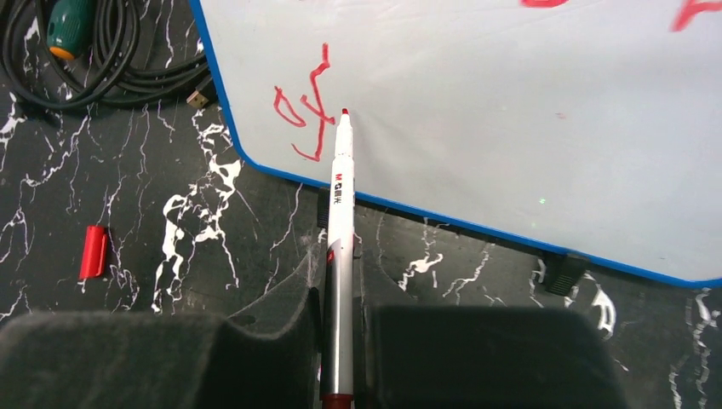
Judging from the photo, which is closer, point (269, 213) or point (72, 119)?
point (269, 213)

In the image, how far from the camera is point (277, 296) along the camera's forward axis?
0.092 metres

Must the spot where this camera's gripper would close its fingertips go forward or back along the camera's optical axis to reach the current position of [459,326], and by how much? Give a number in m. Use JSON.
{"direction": "back", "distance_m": 0.116}

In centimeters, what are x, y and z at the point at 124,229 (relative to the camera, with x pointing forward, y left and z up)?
(29.5, 19.1, -1.7)

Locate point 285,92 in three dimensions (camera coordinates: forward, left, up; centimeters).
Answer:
(20.2, 4.2, 6.4)

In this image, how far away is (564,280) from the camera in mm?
213

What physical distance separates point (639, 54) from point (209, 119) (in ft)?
0.906

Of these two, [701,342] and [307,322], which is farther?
[701,342]

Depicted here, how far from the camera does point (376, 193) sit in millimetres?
232

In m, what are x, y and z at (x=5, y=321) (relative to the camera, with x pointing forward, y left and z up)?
(0.302, 0.294, -0.093)

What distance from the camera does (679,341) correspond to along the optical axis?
0.221 m

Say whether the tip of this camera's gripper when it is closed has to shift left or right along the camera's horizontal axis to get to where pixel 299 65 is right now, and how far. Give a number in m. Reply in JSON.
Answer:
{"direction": "left", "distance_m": 0.024}

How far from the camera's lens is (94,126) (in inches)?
12.30

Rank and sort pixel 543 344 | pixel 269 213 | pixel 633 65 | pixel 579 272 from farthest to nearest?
pixel 269 213 > pixel 579 272 > pixel 633 65 > pixel 543 344

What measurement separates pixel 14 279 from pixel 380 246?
310mm

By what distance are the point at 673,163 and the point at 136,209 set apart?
1.134 ft

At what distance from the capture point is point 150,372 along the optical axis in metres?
0.031

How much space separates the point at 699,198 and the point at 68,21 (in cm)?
44.3

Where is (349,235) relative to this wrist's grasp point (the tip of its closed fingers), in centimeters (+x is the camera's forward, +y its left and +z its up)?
(-1.0, -0.3, 0.7)

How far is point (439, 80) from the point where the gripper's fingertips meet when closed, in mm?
89

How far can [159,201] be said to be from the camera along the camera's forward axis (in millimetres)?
293

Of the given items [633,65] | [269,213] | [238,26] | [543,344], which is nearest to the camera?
[543,344]

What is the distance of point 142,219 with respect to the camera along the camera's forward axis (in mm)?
293

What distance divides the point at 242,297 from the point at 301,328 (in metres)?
0.226

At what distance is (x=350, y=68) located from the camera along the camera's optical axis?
17.8cm

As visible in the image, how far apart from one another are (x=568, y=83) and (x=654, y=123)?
0.039 m

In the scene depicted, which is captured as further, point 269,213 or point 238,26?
point 269,213
